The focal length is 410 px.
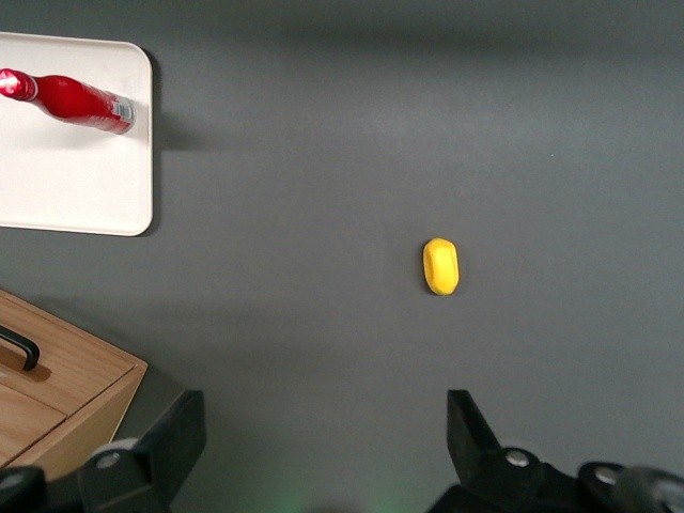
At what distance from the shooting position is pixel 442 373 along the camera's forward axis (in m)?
0.647

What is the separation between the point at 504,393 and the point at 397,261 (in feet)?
0.914

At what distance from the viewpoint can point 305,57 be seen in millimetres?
568

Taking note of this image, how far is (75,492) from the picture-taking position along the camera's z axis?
9.2 centimetres

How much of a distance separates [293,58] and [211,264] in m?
0.319

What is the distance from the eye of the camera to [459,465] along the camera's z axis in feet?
0.398

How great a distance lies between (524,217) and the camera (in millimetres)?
606

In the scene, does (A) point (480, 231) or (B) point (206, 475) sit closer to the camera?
(A) point (480, 231)

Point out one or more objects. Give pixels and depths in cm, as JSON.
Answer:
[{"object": "bottle", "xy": [71, 98], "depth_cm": 45.1}, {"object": "tray", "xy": [75, 198], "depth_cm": 60.0}]

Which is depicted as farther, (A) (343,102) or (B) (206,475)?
(B) (206,475)

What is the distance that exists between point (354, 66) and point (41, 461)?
0.597 meters

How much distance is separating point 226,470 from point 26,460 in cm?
33.0

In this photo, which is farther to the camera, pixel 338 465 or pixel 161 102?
pixel 338 465

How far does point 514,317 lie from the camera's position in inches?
24.88

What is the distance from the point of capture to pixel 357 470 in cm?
67.6

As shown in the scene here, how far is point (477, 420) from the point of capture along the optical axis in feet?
0.372

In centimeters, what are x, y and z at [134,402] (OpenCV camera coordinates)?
(-34.1, 23.3, 65.5)

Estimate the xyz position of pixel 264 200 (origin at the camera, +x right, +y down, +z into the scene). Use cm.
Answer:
(-12.0, -8.3, 60.1)
